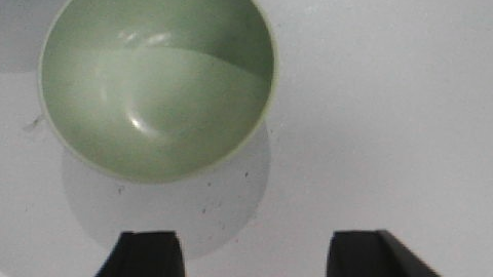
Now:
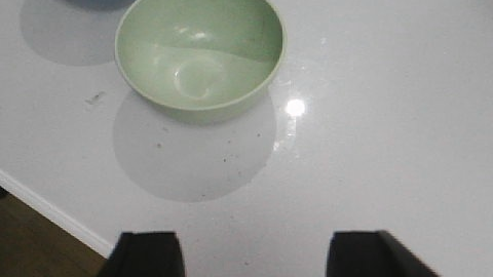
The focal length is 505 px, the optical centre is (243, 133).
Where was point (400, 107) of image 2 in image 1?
[435, 123]
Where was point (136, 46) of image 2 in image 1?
[73, 68]
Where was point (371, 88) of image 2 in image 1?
[397, 96]
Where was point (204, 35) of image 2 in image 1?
[170, 29]
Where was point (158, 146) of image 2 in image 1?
[120, 190]
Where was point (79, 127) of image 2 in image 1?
[20, 166]
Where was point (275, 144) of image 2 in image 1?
[268, 186]
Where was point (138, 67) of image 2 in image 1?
[79, 96]
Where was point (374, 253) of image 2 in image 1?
on the gripper
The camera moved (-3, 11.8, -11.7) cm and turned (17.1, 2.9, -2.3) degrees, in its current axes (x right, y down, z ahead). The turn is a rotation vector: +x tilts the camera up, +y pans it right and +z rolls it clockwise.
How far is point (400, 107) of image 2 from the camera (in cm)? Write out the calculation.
Same point in image 1: (435, 123)
Lens distortion: small
Without the rotation = (435, 123) rotated by (-17.1, -2.9, 2.3) degrees = (411, 284)
Parallax in y = 284 - 107 = 177 px
Pixels from centre = 284 - 133 = 151 px
Depth = (focal length × move down - pixels from centre × move ahead) / parallax = (505 × 11.8 - 151 × (-11.7)) / 177 = (5959 - (-1766.7)) / 177 = 7725.7 / 177 = 43.6 cm
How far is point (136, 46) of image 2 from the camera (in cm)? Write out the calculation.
Same point in image 1: (73, 68)
Lens distortion: small
Without the rotation = (73, 68) rotated by (-17.1, -2.9, 2.3) degrees = (43, 213)
Parallax in y = 213 - 46 = 167 px
Pixels from centre = 213 - 133 = 80 px
Depth = (focal length × move down - pixels from centre × move ahead) / parallax = (505 × 11.8 - 80 × (-11.7)) / 167 = (5959 - (-936)) / 167 = 6895 / 167 = 41.3 cm
